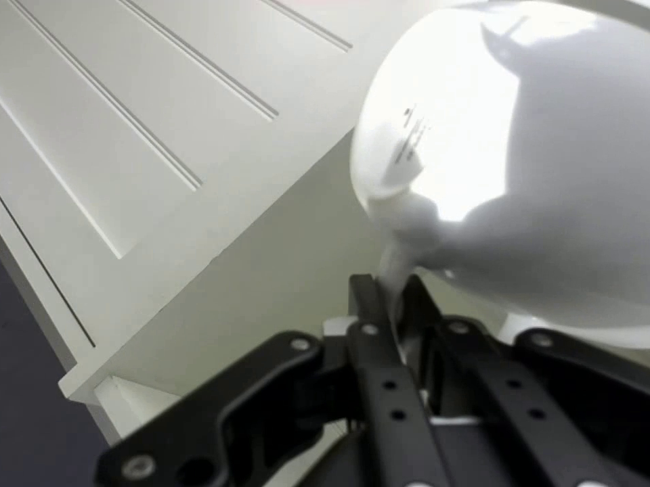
Question: How far is the spot at 638,370 from where the picture was taken?
A. 7.9 cm
B. 15.9 cm
C. 22.6 cm
D. 11.2 cm
Answer: D.

Question: Please tell me the depth of the spot at 317,225 as seen from the camera.
A. 23.0 cm
B. 32.5 cm
Answer: B.

Question: Are the camera and the spot at 288,155 separated by more than 18 cm?
A. No
B. Yes
Answer: B.

Question: how far apart the spot at 305,312 and the spot at 638,370
A. 121.4 cm
B. 59.5 cm
C. 29.1 cm
Answer: C.

Question: How far is the spot at 18,94 from me, looking through this camera?
A. 5.1 cm
B. 40.7 cm
C. 10.2 cm
D. 20.4 cm
Answer: B.

Question: Give the depth of the spot at 305,312 relative to the camera.
A. 39.0 cm
B. 11.5 cm
C. 71.7 cm
D. 21.2 cm
Answer: A.

Question: Between the spot at 288,155 and the spot at 18,94, what's the distance?
A. 47.3 cm
B. 27.3 cm
Answer: B.

